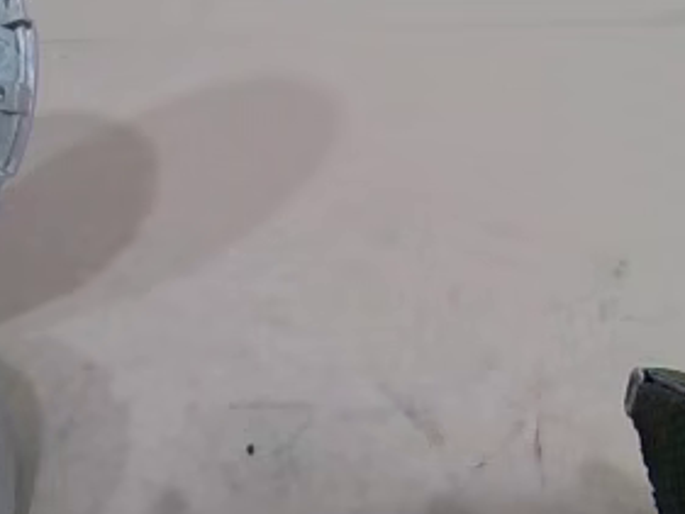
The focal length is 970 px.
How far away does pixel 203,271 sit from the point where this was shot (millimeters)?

225mm

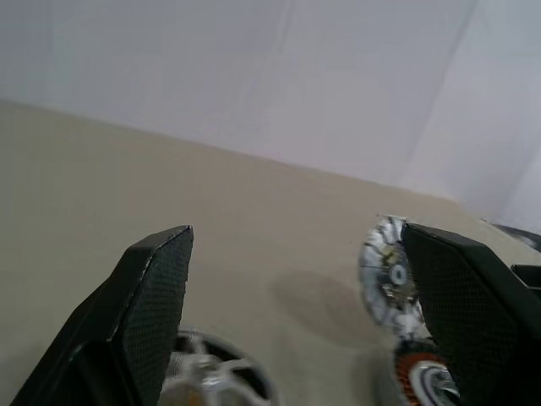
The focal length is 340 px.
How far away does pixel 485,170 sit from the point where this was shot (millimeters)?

890mm

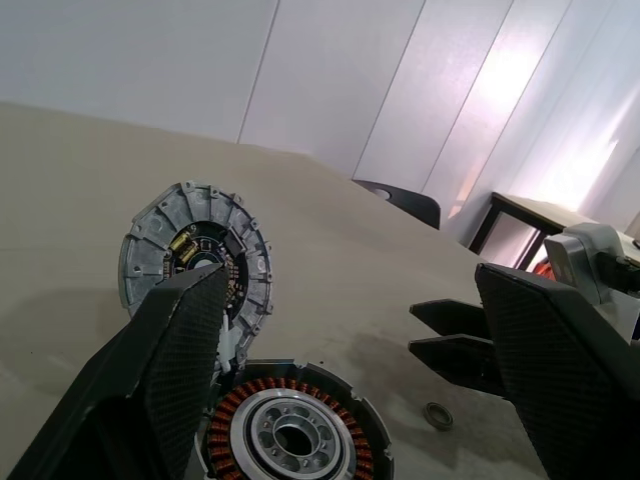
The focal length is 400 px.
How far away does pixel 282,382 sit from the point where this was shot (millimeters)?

205mm

